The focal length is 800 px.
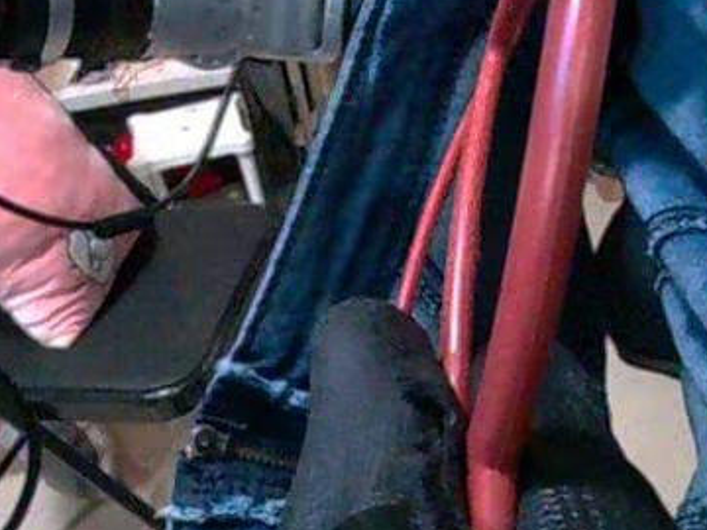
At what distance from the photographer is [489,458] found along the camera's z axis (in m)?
0.06

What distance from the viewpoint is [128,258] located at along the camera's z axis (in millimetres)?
1016

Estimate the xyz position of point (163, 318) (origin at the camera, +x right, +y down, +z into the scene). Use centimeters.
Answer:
(-22.2, 6.3, 93.3)

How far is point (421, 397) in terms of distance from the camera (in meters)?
0.07

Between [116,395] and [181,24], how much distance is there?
574 millimetres

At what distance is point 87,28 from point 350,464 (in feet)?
1.12

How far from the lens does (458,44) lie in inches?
6.32

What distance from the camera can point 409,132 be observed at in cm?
16.4

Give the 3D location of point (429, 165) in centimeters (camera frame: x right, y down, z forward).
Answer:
(1.5, -2.0, 16.4)

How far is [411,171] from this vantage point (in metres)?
0.17

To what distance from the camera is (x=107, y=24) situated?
0.37m

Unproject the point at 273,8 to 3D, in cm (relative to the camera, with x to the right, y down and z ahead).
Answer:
(-4.3, -13.7, 43.1)

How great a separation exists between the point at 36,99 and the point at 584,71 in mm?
998

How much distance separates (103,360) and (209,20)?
591mm

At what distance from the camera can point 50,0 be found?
0.34m

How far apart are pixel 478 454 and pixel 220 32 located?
1.262ft

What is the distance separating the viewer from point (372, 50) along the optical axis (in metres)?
0.16
